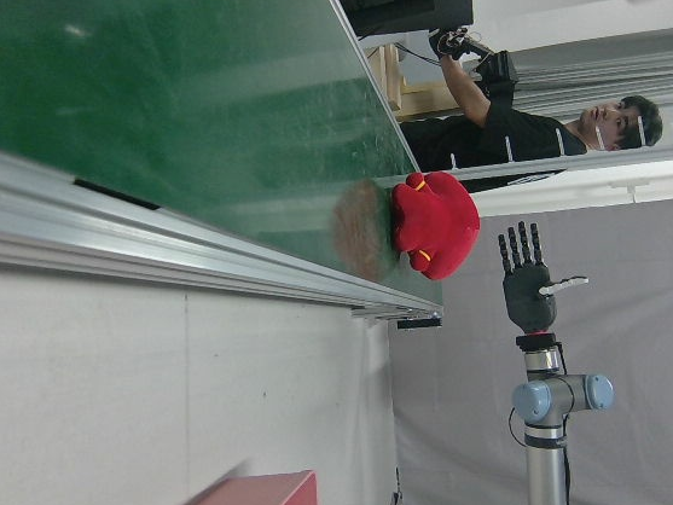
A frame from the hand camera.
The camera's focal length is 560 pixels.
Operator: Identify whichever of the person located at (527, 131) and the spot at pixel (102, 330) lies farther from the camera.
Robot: That's the person located at (527, 131).
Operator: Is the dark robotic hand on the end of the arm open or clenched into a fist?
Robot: Open, with fingers extended
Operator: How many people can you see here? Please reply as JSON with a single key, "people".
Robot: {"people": 1}
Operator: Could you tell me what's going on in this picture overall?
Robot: The view is turned on its side and shows a shiny green surface with a metal edge, with a soft-looking red object with yellow details resting on it. A person in a black top is next to the surface, and a robot arm with a dark, human-like hand stands in front of a grey backdrop.
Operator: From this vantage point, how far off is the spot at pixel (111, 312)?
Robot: 0.49 m or so.
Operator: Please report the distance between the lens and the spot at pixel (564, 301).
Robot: The spot at pixel (564, 301) sits about 1.59 m away.
